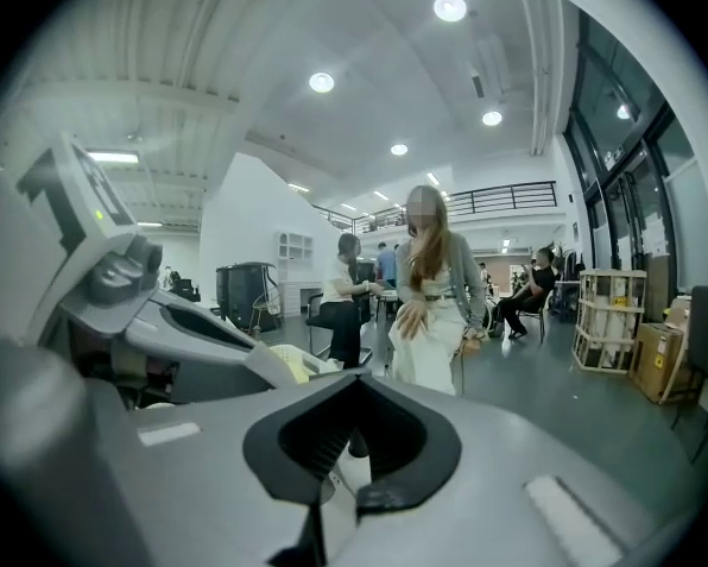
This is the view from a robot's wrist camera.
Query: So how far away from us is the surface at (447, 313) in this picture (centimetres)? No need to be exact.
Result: about 78 centimetres
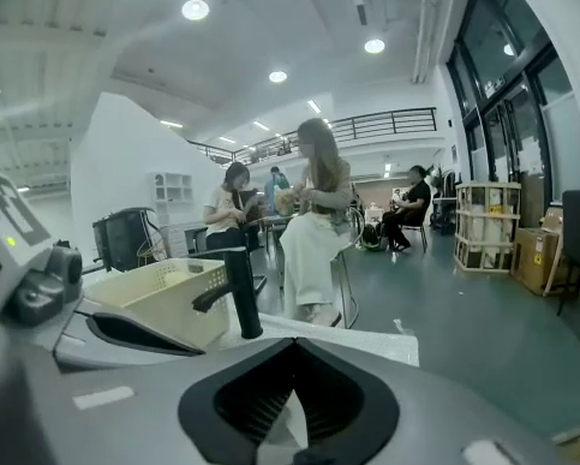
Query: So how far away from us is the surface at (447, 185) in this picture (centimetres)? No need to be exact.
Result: about 351 centimetres
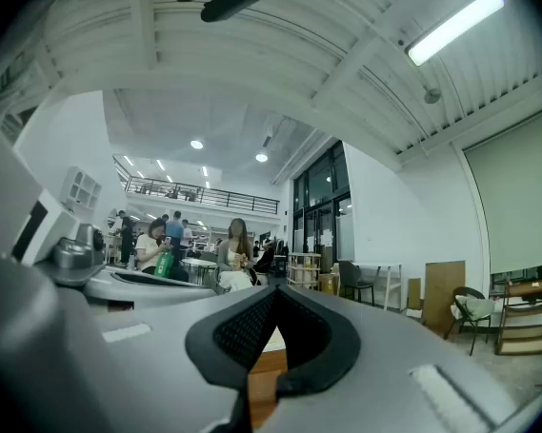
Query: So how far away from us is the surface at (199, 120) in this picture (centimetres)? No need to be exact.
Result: about 463 centimetres
